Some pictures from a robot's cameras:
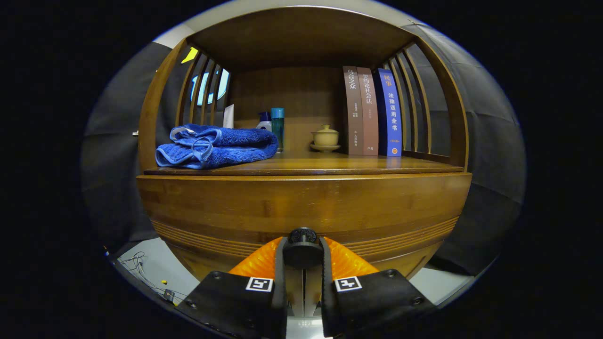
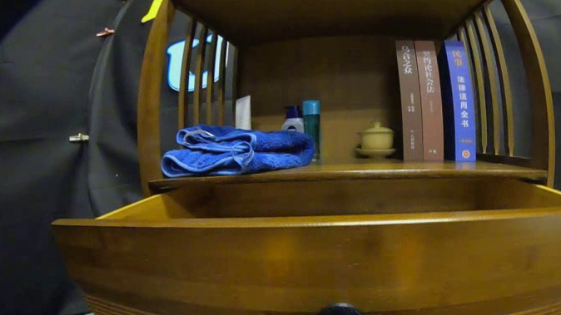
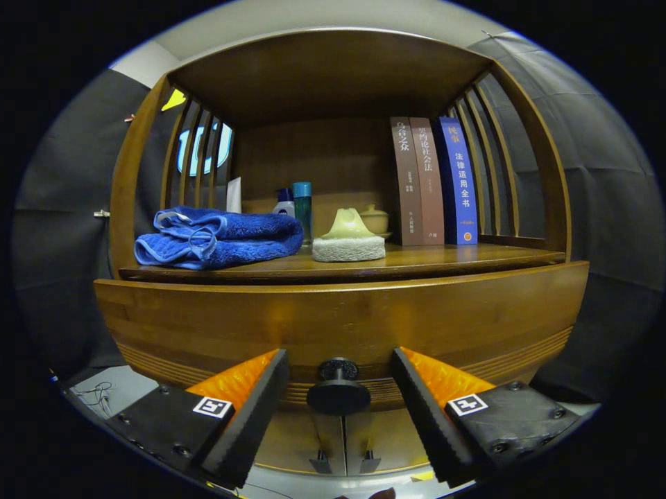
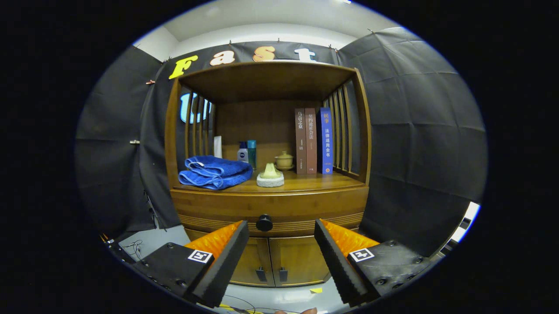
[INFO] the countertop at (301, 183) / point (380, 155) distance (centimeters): 71.9
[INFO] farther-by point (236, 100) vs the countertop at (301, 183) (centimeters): 19.2
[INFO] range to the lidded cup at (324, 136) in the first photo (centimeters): 38.8
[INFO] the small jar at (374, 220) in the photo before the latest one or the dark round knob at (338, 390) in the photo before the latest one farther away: small jar
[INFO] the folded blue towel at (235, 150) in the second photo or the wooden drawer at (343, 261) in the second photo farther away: folded blue towel
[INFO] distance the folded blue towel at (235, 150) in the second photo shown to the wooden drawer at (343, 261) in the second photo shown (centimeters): 23.6
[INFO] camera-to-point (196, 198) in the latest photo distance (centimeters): 30.2
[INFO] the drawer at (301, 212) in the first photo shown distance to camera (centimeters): 15.3
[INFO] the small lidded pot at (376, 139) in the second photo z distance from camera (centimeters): 51.4
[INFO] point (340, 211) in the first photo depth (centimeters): 15.3
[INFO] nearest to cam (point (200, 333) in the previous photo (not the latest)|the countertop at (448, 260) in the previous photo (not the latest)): point (200, 333) in the previous photo (not the latest)
